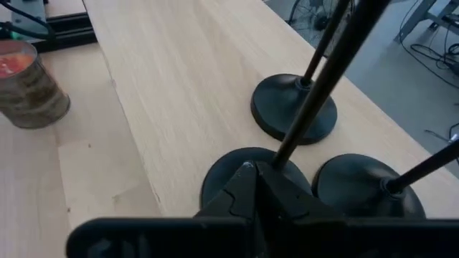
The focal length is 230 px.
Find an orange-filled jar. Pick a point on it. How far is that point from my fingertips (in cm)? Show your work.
Where the fingertips would meet: pixel (253, 168), depth ≈ 10.9 cm
Orange-filled jar: pixel (34, 99), depth ≈ 28.8 cm
Ahead = object depth - fingertip depth = 28.8 - 10.9 = 17.9 cm
Right of the fingertips ≈ -25.9 cm
Down from the fingertips ≈ -5.6 cm
Distance = √(ahead² + right² + down²) = √(17.9² + (-25.9)² + (-5.6)²) = 32.0 cm
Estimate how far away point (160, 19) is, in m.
0.241
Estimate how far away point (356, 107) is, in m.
0.197
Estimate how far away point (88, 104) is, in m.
0.351
